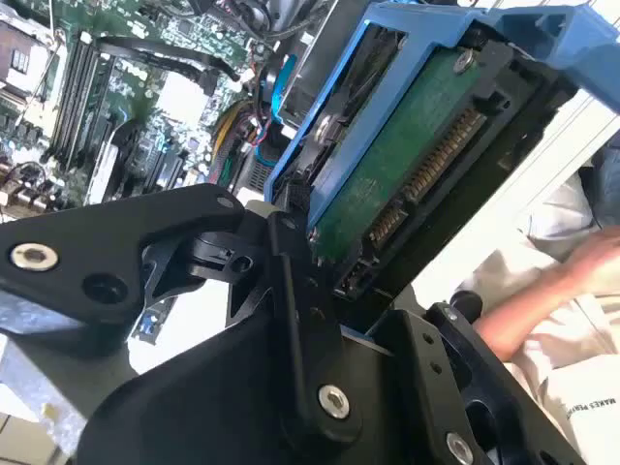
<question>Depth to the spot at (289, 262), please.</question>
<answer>It's 3.6 in away.</answer>
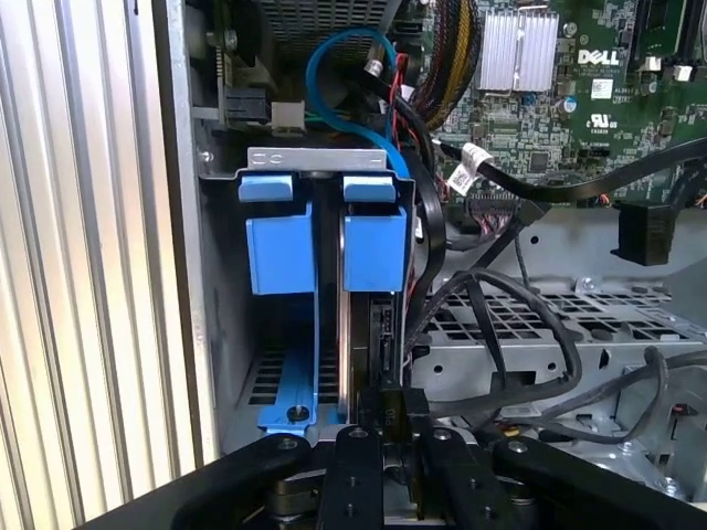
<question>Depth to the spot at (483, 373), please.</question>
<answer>It's 8.9 in away.</answer>
